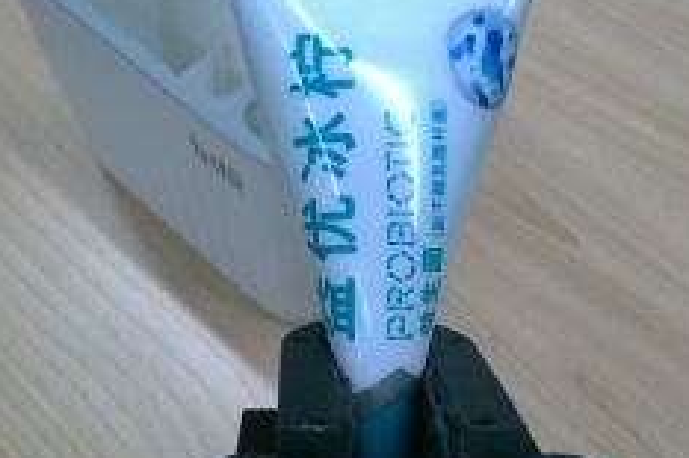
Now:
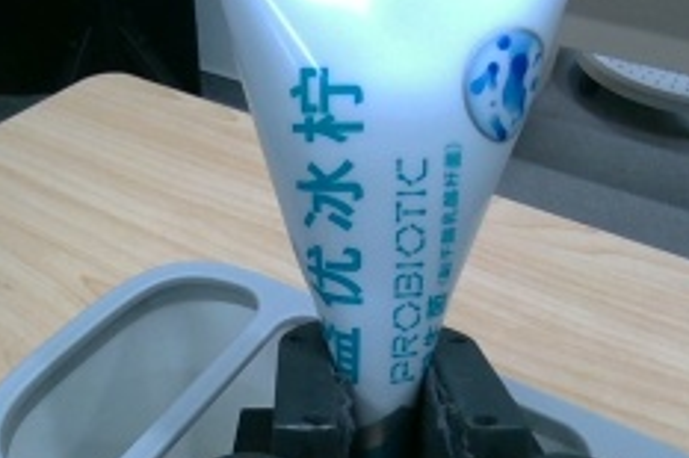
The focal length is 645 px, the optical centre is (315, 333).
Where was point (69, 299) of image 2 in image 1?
out of view
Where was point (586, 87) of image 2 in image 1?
out of view
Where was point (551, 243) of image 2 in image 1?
out of view
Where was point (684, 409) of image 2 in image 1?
[582, 81]
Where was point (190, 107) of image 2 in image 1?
out of view
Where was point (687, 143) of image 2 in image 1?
out of view
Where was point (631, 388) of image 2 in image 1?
[545, 58]
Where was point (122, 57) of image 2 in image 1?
out of view
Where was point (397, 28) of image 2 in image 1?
moved
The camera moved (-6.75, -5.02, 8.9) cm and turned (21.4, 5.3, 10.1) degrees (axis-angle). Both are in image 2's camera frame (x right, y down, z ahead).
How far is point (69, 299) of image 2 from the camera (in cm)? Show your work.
In image 1: out of view, so can't triangulate
Depth by eye: about 31.4 cm
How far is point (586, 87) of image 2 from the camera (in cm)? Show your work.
In image 1: out of view, so can't triangulate
Depth by eye: about 173.6 cm
